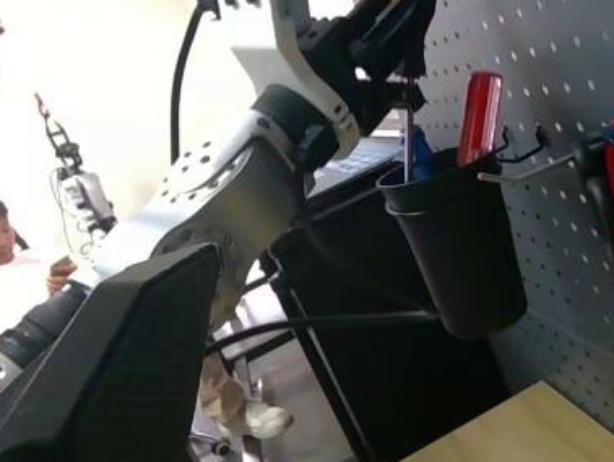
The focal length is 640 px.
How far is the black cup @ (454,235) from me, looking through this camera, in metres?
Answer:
0.390 m.
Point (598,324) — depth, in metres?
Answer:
0.431 m.
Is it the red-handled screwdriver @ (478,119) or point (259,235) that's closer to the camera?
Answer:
Point (259,235).
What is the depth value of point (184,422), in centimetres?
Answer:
8.8 cm.
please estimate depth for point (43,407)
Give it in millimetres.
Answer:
65 mm.
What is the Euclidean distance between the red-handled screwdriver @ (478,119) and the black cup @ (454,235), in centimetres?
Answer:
7.3 cm.
